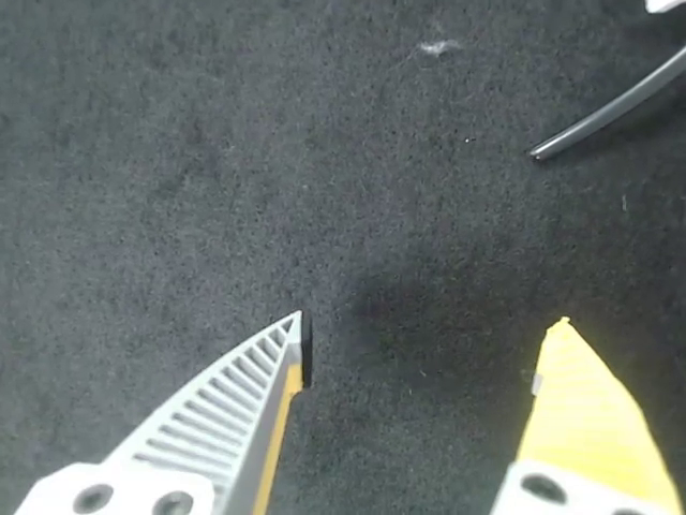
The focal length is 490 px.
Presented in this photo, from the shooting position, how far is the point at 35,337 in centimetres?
15.5

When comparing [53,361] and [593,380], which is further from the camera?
[53,361]

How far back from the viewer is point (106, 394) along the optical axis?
15.4 cm

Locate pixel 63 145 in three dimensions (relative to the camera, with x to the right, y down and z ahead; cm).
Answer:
(-8.2, -3.2, 15.0)

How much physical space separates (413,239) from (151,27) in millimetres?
99

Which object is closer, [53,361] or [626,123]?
[626,123]

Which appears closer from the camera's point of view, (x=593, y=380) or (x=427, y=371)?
(x=593, y=380)

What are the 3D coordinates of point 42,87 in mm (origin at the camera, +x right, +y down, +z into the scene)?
(-88, -50, 149)

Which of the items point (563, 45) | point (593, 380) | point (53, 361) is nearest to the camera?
point (593, 380)

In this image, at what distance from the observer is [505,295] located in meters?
0.14

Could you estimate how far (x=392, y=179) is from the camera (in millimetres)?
140

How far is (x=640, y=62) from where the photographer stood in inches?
5.13

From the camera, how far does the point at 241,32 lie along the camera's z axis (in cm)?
14.1

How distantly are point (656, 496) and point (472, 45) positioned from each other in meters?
0.11

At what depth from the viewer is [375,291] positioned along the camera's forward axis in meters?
0.14

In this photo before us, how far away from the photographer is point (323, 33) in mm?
138

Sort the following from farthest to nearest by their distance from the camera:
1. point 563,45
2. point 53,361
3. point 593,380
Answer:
1. point 53,361
2. point 563,45
3. point 593,380

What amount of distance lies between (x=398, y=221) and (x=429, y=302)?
2.5cm

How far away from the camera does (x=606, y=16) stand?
0.13 m

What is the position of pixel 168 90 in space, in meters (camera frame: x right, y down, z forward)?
(-0.048, -0.048, 0.145)

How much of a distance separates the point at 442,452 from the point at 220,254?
0.09 meters

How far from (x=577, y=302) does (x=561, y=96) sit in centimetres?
5.7

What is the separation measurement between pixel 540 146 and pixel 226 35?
9.4 centimetres
